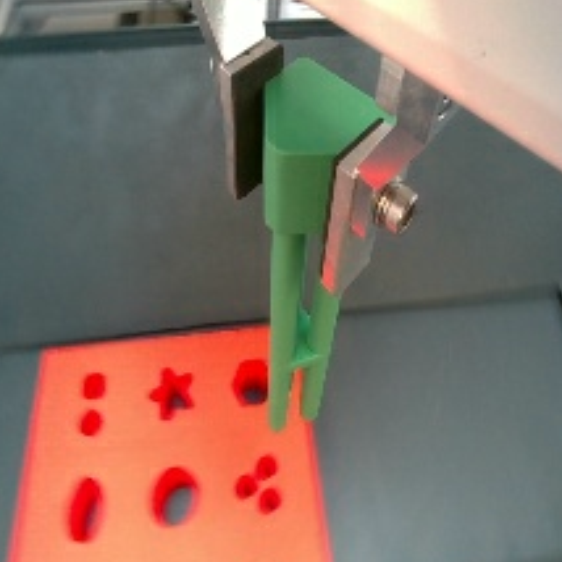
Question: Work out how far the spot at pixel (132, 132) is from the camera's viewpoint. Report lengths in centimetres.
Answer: 38.9 centimetres from the camera.

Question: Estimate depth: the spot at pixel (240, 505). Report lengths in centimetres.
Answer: I'd say 31.6 centimetres.

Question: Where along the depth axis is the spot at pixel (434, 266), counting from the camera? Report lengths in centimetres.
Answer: Roughly 45.1 centimetres.

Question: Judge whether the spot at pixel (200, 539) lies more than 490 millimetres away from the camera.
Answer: No.

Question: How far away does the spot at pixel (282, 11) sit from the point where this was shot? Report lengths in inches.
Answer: 21.6 inches, roughly.

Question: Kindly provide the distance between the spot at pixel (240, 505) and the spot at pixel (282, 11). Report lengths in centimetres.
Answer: approx 46.2 centimetres

